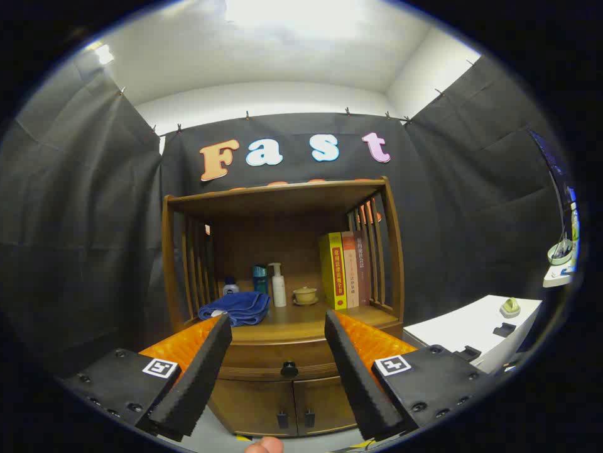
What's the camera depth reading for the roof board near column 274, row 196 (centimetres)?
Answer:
From the viewpoint of this photo, the roof board near column 274, row 196 is 52.3 cm away.
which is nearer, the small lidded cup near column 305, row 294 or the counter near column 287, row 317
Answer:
Of the small lidded cup near column 305, row 294 and the counter near column 287, row 317, the one in front from the camera's view is the counter.
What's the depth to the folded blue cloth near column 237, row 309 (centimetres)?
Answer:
The range from the camera to the folded blue cloth near column 237, row 309 is 50.0 cm.
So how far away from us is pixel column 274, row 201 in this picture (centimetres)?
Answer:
Pixel column 274, row 201 lies at roughly 56.8 cm from the camera.
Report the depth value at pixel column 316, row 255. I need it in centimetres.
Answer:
In camera coordinates, pixel column 316, row 255 has a depth of 77.8 cm.
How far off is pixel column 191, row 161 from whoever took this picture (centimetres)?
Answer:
Relative to the camera, pixel column 191, row 161 sits at a depth of 122.4 cm.
